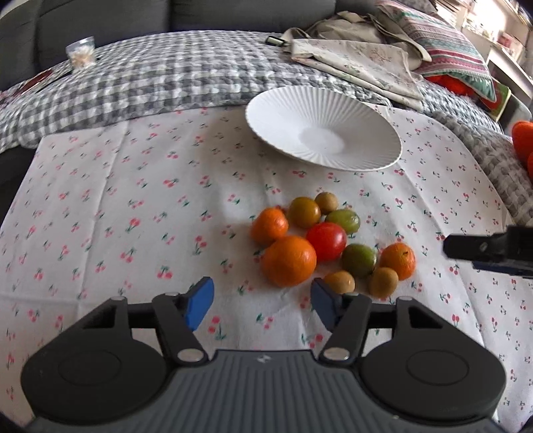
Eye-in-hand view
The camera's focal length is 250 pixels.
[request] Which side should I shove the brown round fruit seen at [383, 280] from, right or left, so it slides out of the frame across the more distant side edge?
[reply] right
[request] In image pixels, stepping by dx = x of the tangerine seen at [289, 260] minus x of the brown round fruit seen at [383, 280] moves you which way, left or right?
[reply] left
